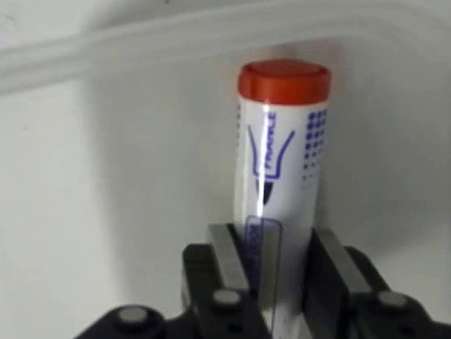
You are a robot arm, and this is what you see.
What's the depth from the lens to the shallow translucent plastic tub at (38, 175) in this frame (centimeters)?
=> Depth: 19.2 centimeters.
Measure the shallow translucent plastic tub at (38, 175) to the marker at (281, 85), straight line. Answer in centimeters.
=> About 7.5 centimeters apart.
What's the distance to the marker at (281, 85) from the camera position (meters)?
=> That's 0.150 meters.
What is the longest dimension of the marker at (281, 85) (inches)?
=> Roughly 2.3 inches.
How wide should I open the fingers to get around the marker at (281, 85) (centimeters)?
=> Looks like 1.9 centimeters.
